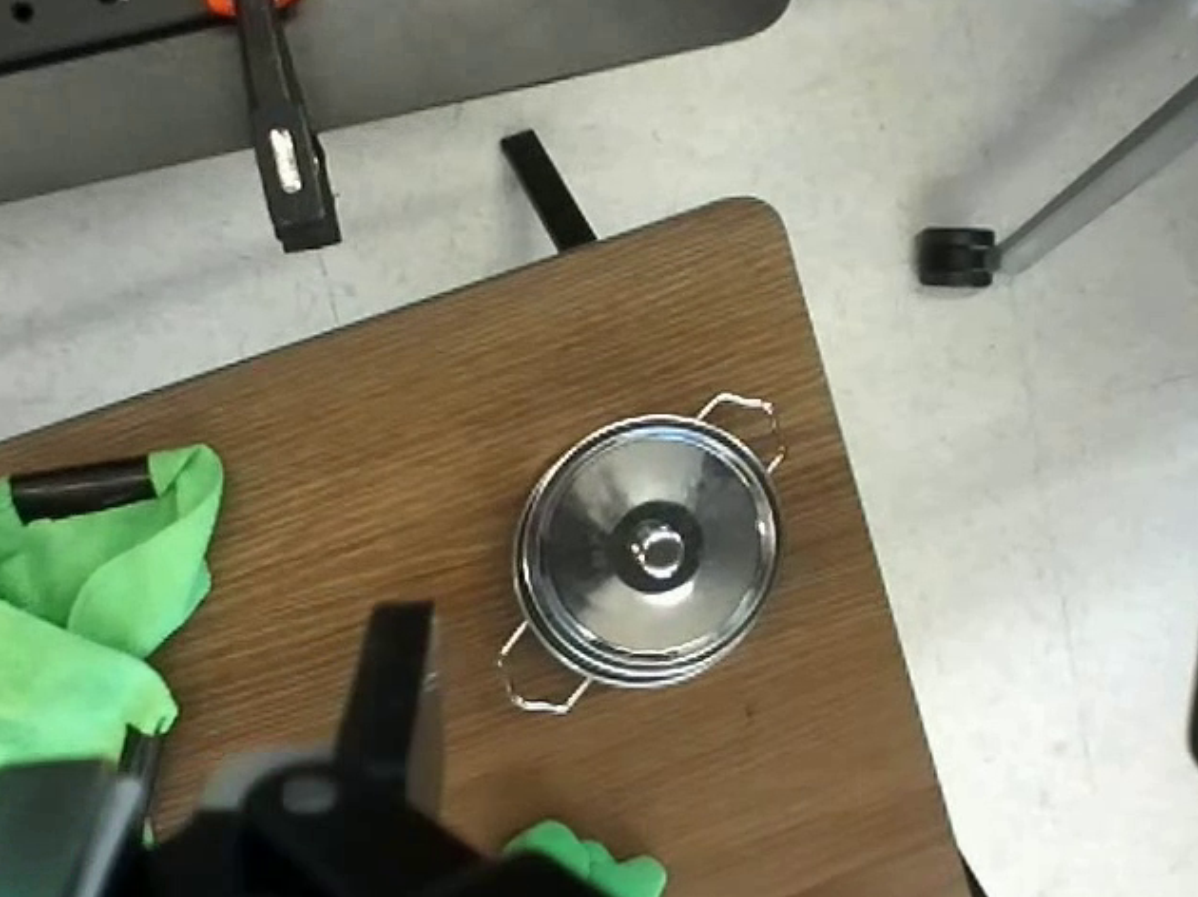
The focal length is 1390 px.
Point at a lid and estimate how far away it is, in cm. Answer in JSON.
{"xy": [641, 548], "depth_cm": 51.6}
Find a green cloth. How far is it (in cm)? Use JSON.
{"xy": [8, 681], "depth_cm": 46.5}
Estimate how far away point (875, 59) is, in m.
1.194
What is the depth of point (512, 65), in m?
0.491
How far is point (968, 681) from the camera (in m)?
1.297
